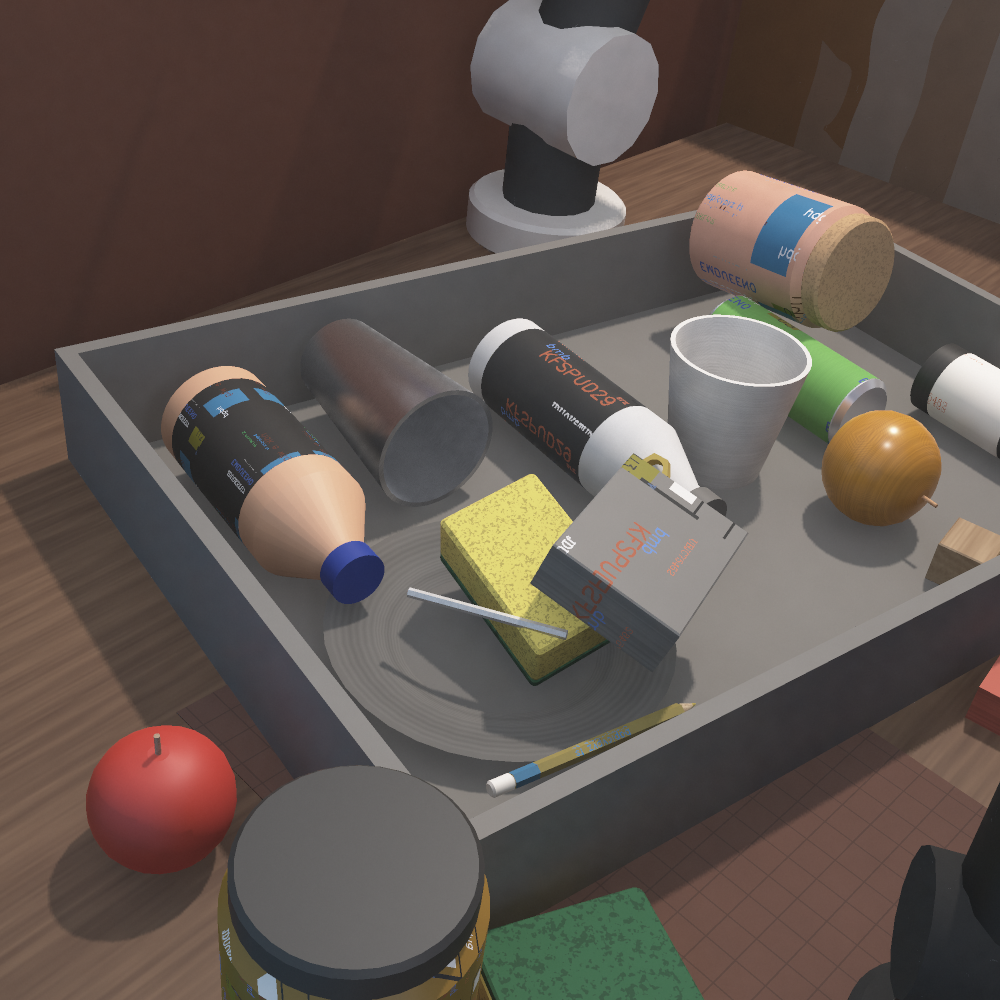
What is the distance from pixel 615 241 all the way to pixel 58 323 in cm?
39.3

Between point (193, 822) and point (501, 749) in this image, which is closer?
point (193, 822)

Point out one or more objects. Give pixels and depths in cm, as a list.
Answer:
- bottle (573, 409): 73.6 cm
- cup (382, 398): 69.9 cm

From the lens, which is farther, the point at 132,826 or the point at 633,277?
the point at 633,277

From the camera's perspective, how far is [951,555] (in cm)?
70.9

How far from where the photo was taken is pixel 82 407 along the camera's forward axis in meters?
0.68

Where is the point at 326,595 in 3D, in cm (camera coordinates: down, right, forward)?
(5.1, -9.3, 66.1)

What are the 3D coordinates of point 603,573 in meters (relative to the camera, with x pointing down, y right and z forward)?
(0.034, 0.047, 0.565)

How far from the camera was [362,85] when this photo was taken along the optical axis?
3.096 ft

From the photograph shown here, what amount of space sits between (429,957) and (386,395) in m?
0.39

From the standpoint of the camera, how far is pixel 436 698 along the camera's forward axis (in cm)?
60.1

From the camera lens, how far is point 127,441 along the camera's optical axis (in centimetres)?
63.2

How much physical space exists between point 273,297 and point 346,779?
0.58 m

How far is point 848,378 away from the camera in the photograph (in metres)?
0.80

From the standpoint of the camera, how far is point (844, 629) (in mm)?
683

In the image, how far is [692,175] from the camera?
1.21 m

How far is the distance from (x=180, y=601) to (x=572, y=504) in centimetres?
24.3
